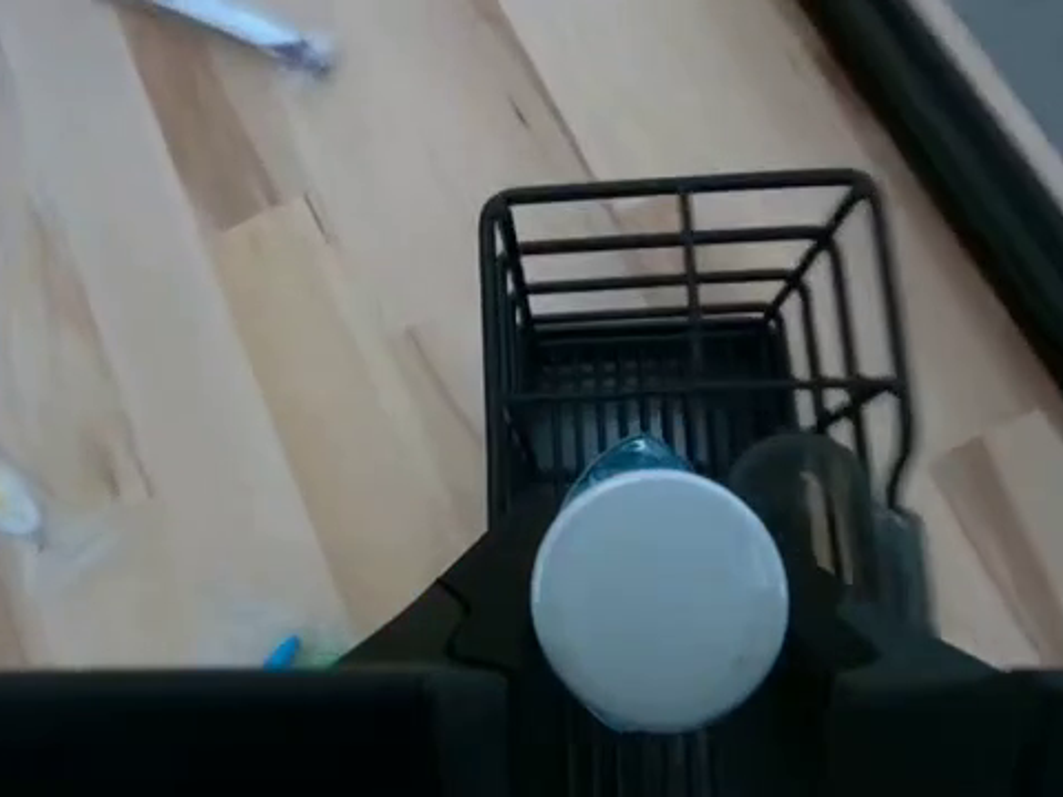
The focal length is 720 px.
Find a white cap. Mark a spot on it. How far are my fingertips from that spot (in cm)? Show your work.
Where the fingertips would meet: at (623, 523), depth ≈ 10.9 cm
White cap: at (656, 574), depth ≈ 6.6 cm
Ahead = object depth - fingertip depth = 6.6 - 10.9 = -4.3 cm
Right of the fingertips ≈ -0.1 cm
Down from the fingertips ≈ -0.3 cm
Total distance = √(ahead² + right² + down²) = √((-4.3)² + (-0.1)² + (-0.3)²) = 4.3 cm
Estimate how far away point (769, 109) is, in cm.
24.8
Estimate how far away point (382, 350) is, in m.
0.236
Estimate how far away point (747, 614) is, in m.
0.065
